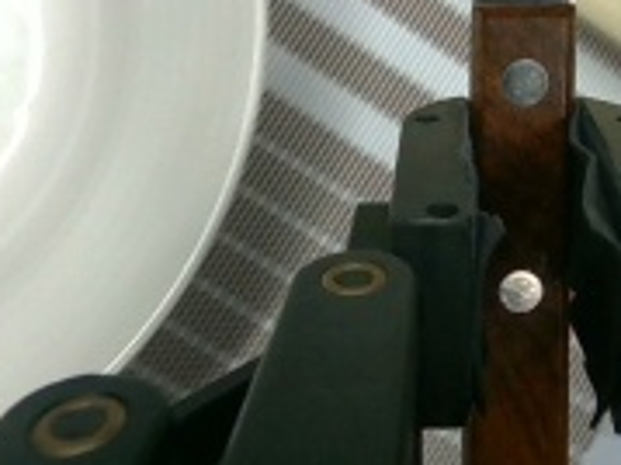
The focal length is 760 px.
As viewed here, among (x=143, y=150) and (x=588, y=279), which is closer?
(x=588, y=279)

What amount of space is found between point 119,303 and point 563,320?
105mm

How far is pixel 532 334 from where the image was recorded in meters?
0.095

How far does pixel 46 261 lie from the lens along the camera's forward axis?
7.21 inches

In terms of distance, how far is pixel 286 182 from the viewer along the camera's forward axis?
0.200 metres

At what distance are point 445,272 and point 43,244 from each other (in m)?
0.131

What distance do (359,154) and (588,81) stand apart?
0.065 m

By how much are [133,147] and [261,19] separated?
0.133ft

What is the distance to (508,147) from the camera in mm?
90

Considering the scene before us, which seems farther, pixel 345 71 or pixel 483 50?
pixel 345 71

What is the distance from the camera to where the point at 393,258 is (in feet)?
0.255

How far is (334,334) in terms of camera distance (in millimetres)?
68

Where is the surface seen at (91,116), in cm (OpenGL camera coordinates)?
(-5.0, 2.7, -18.9)

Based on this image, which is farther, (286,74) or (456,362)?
(286,74)

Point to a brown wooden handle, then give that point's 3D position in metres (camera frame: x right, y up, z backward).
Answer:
[522,282], at (0.027, -0.007, -0.094)

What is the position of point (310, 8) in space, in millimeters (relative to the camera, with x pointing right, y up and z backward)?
(0, 59, -199)

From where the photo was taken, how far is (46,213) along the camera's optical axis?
0.189 m

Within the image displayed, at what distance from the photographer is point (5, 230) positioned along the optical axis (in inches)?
7.60
